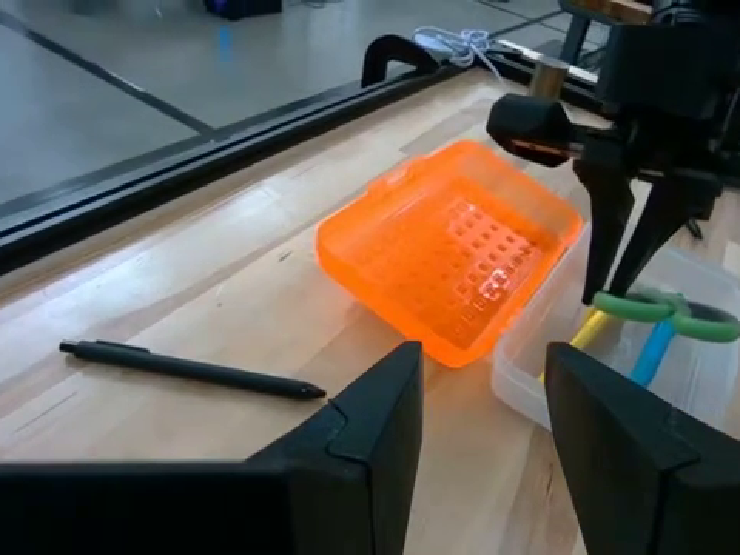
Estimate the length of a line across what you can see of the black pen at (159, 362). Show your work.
True size ≈ 14.5 cm
Edge pixels: (61, 344), (324, 393)
Size in pixels = √((324 - 61)² + (393 - 344)²) = 268 px
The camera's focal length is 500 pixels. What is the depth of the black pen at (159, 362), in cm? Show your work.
Depth = focal length × true size / size in pixels = 500 × 14.5 / 268 = 27.1 cm
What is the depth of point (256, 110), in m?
2.492
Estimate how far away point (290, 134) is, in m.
0.481
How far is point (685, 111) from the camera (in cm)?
20.4
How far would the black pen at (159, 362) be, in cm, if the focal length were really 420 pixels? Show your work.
Depth = focal length × true size / size in pixels = 420 × 14.5 / 268 = 22.7 cm
